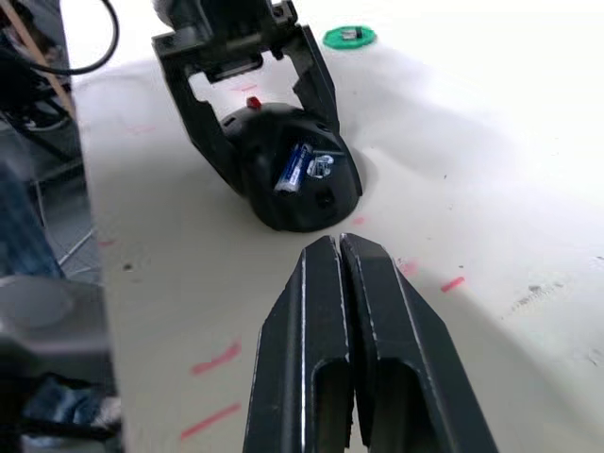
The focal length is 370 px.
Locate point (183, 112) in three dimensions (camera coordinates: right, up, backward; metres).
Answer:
(-0.062, 0.057, -0.195)

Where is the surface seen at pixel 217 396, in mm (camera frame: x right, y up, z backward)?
(-31, -65, -137)

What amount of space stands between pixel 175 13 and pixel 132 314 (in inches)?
6.28

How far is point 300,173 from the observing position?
0.603 ft

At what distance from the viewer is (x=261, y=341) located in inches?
2.59

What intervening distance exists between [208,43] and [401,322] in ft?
0.602

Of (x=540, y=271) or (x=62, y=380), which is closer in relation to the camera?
(x=540, y=271)

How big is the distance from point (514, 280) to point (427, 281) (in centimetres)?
3.5

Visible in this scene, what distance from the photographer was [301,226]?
182 mm

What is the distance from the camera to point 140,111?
1.006 feet

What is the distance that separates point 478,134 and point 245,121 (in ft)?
0.458

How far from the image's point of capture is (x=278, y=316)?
68mm

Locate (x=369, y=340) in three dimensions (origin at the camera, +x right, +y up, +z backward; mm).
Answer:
(11, -20, -62)

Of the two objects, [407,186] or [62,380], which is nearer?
[407,186]

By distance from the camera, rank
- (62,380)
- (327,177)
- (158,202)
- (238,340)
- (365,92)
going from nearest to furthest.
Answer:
(238,340) → (327,177) → (158,202) → (365,92) → (62,380)

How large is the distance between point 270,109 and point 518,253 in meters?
0.147

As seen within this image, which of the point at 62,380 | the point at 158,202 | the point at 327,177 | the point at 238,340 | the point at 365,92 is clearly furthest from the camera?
the point at 62,380

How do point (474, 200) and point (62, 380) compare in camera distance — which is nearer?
point (474, 200)

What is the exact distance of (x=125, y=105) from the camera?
1.047ft

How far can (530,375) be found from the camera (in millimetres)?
127

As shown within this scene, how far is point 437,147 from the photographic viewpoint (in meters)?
0.221

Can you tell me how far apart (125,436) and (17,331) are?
24.1 centimetres

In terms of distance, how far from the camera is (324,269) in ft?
0.248
